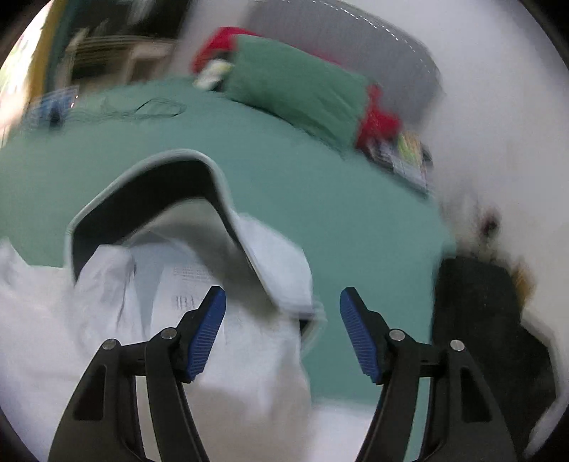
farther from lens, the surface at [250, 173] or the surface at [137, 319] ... The surface at [250, 173]
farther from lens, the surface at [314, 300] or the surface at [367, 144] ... The surface at [367, 144]
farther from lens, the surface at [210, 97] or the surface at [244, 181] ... The surface at [210, 97]
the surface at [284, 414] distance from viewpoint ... 0.127 m
